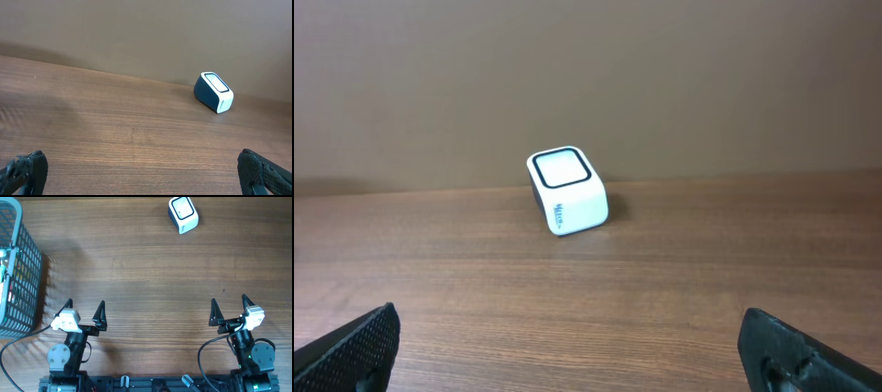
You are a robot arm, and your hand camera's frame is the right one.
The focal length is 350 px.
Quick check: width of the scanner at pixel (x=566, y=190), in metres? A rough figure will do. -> 0.09m
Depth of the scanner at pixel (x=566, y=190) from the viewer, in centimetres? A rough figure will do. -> Its depth is about 48cm.
